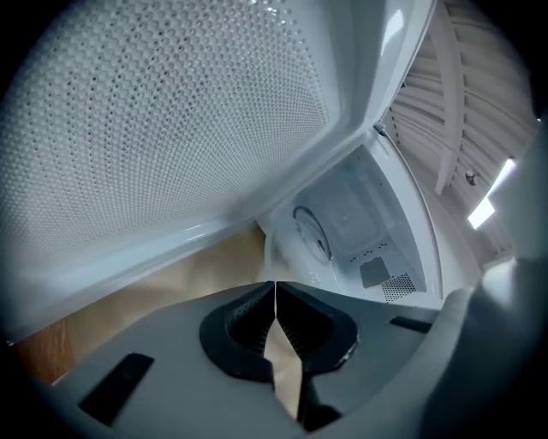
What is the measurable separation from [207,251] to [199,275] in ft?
0.110

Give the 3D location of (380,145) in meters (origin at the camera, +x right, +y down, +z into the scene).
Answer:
(0.132, -0.093, 0.120)

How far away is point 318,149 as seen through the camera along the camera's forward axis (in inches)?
4.10

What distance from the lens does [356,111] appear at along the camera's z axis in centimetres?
6.8

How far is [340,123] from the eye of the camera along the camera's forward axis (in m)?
0.081

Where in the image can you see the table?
[287, 377]

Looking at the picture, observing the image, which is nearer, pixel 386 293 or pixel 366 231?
pixel 386 293

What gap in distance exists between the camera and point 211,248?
0.164 meters

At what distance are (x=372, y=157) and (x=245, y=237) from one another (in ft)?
0.733

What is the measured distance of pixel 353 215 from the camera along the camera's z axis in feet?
1.248

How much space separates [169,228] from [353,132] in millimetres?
173

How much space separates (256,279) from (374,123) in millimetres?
256

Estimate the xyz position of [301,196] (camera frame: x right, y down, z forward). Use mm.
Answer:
(87, -74, 398)

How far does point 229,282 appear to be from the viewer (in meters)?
0.157

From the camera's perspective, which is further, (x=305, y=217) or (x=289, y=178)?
(x=305, y=217)

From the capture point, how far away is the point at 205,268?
0.145 m

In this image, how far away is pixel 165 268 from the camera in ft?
0.362

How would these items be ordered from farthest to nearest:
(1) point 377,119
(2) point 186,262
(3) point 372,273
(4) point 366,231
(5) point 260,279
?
(4) point 366,231
(3) point 372,273
(5) point 260,279
(2) point 186,262
(1) point 377,119
